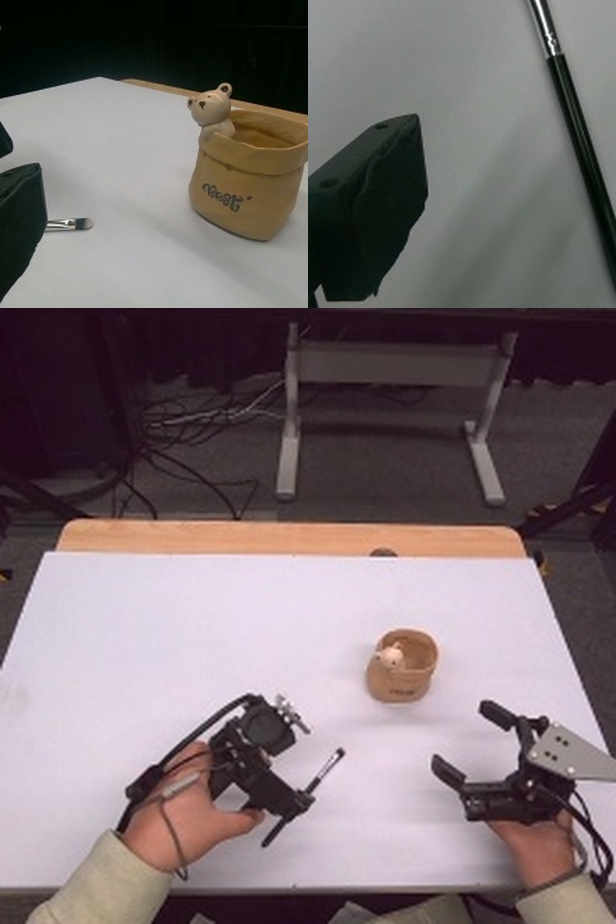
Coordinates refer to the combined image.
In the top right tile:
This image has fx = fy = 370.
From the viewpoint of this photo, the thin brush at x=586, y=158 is 0.134 m away.
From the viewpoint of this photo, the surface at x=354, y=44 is 0.145 m away.
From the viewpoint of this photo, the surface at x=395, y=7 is 0.145 m away.
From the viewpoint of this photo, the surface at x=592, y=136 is 0.138 m away.
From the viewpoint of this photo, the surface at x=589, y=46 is 0.140 m away.
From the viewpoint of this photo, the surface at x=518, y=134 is 0.139 m away.
